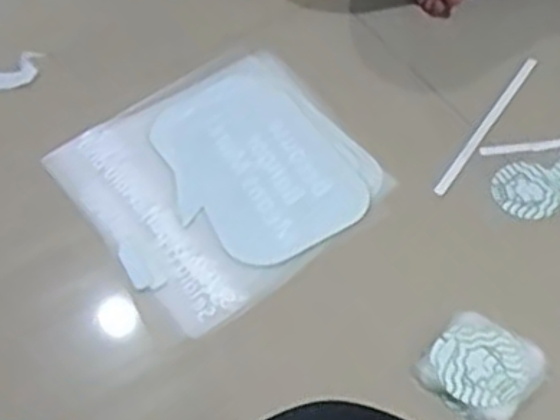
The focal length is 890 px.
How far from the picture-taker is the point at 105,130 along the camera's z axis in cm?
90.7

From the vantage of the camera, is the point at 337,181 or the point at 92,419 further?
the point at 337,181

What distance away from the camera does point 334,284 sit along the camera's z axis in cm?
78.2

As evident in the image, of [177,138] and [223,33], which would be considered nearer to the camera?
[177,138]

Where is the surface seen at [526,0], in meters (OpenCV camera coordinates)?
(0.278, -0.237, 0.996)

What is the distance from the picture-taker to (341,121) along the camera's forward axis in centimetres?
92.4

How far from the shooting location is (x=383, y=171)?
868mm

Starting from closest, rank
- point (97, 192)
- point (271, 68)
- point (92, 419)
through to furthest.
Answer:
point (92, 419) → point (97, 192) → point (271, 68)

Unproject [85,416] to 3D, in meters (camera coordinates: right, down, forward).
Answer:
(-0.158, 0.169, 0.735)

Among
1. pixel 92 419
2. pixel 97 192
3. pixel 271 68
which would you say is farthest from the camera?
pixel 271 68

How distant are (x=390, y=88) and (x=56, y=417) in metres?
0.470

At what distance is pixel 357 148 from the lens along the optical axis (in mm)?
892

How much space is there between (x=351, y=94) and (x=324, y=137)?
7.2 centimetres

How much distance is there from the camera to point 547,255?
2.610 ft

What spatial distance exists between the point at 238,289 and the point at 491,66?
0.377 m

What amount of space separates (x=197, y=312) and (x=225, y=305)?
0.96 inches

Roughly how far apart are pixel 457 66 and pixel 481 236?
0.226 meters

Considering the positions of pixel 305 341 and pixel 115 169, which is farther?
pixel 115 169

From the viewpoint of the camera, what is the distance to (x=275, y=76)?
3.133 feet

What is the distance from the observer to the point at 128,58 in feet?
3.182

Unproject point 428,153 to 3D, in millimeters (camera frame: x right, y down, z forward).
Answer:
(147, -57, 882)

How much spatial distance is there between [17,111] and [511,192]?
511mm

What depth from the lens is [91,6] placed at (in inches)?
39.91
